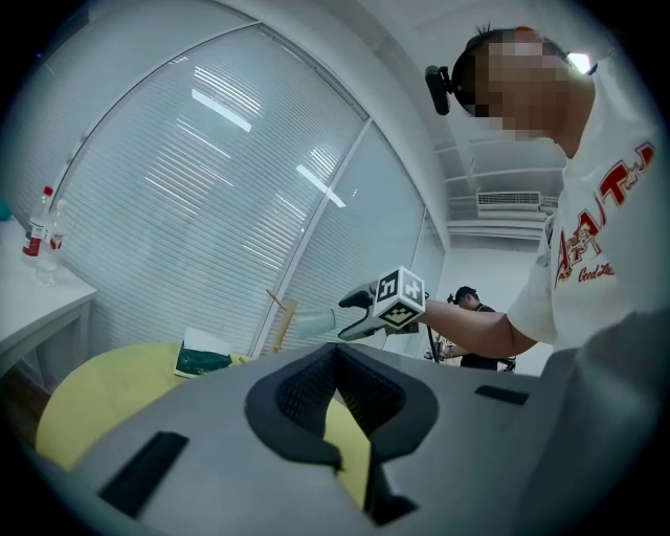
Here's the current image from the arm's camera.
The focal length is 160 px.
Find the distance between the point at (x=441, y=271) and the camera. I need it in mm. That's 2160 millimeters.
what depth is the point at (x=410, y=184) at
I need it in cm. Looks like 134.3 centimeters.
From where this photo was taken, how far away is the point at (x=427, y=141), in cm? 158.0 centimeters, roughly.
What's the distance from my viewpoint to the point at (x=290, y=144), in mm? The point at (x=290, y=144) sits about 632 millimeters away.
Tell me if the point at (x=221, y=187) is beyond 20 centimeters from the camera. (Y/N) Y
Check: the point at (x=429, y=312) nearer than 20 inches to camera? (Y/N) Y
